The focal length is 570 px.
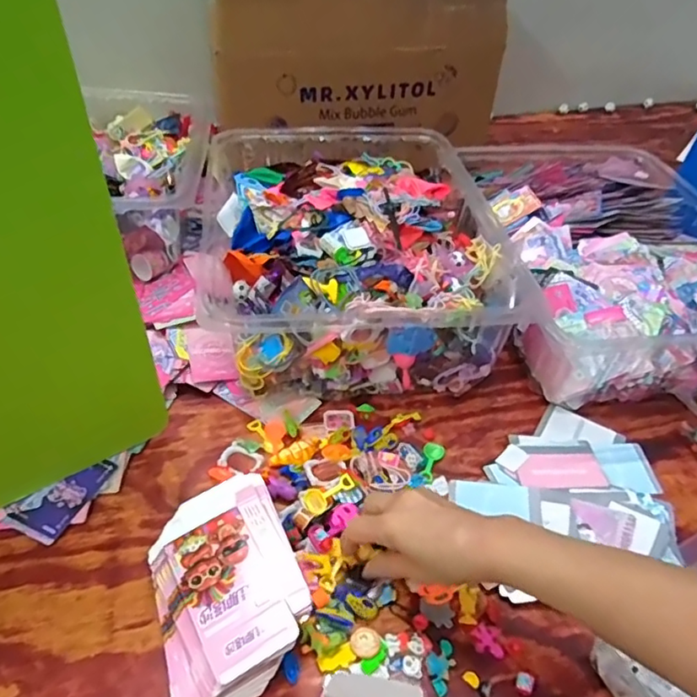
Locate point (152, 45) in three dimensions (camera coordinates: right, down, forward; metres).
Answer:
(-0.363, -0.559, 1.053)

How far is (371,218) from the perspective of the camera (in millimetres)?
668

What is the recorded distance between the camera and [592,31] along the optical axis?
158.4 cm

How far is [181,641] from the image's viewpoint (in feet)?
1.427

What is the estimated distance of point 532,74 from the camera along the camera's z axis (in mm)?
1387

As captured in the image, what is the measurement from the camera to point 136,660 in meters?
0.446

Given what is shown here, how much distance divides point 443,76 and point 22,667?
3.229 ft

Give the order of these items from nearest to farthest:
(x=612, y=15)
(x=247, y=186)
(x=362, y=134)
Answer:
(x=247, y=186) → (x=362, y=134) → (x=612, y=15)

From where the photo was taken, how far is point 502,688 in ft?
1.450

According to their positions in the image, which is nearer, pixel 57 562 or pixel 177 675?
pixel 177 675

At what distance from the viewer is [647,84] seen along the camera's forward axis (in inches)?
62.35

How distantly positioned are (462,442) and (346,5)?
680 mm

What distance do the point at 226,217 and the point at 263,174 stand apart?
151 millimetres

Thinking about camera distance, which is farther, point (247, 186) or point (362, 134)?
point (362, 134)

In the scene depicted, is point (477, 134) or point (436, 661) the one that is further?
point (477, 134)

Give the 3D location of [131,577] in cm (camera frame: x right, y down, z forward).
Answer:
(-18.8, 19.9, 49.4)

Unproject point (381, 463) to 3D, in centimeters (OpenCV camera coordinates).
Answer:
(3.4, 11.8, 58.4)

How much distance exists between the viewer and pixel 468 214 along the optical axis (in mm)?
752

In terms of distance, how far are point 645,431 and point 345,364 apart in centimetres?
34.4

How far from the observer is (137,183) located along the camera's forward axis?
2.606 feet

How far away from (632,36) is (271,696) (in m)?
1.734

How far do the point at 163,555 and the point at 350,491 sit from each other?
179mm

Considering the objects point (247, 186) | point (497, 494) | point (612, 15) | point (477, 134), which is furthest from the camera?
point (612, 15)
